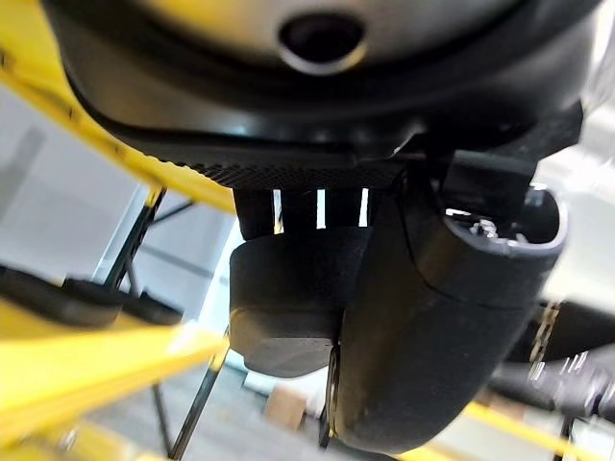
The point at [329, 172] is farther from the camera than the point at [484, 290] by 0.024 meters.
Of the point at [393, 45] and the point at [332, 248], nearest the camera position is the point at [393, 45].
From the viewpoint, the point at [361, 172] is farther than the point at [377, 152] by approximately 0.020 meters.
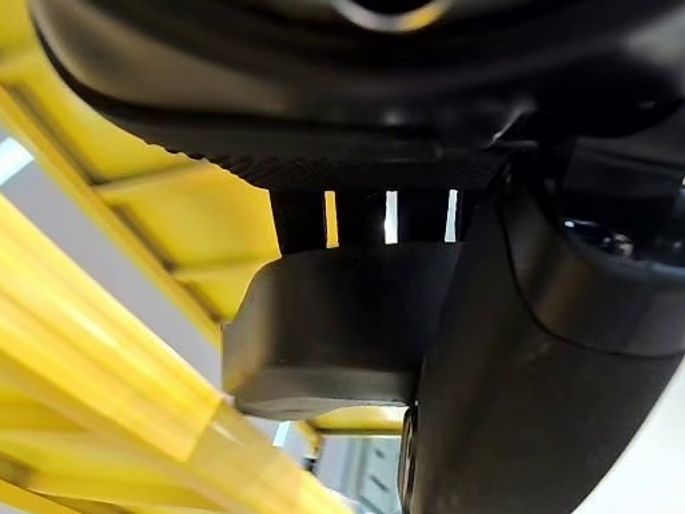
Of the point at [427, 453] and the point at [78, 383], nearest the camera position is the point at [427, 453].
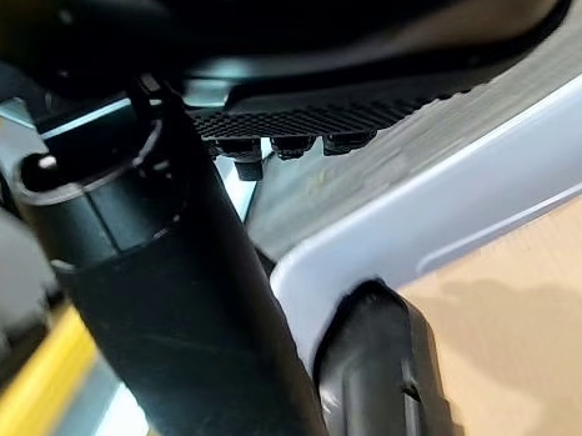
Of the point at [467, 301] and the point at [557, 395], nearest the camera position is the point at [557, 395].
